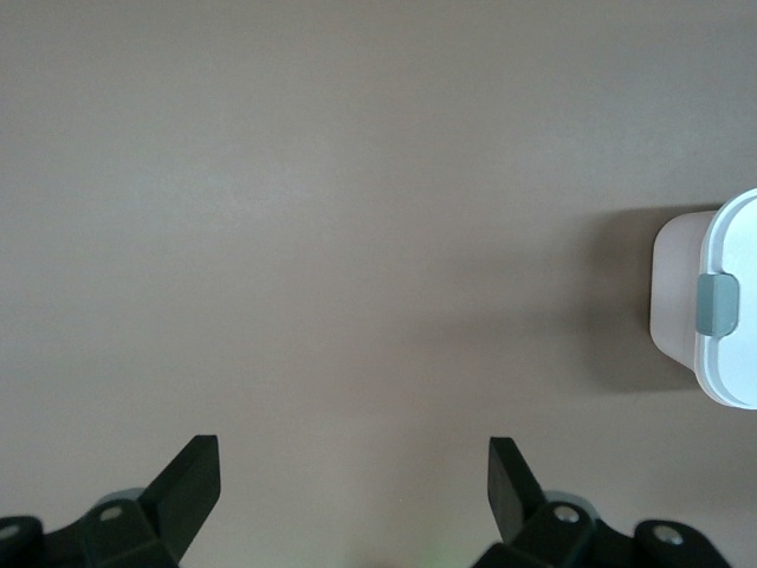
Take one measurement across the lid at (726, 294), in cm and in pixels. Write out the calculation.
True size ≈ 21.8 cm
Endpoints: (726, 204), (726, 404)
Size in the image = 404 − 204 = 200 px
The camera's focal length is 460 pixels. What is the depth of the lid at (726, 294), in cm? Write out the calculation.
Depth = focal length × true size ÷ size in the image = 460 × 21.8 ÷ 200 = 50.1 cm
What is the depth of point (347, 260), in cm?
61.1
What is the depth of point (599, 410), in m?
0.651
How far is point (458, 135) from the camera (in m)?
0.589
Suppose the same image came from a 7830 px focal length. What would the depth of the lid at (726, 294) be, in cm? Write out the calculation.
Depth = focal length × true size ÷ size in the image = 7830 × 21.8 ÷ 200 = 853.5 cm
